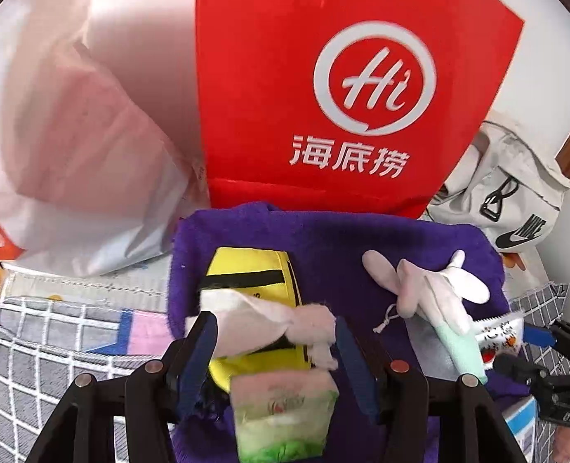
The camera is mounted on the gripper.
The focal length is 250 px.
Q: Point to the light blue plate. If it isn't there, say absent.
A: absent
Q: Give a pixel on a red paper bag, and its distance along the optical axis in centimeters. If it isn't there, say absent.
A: (x=342, y=90), 14.0 cm
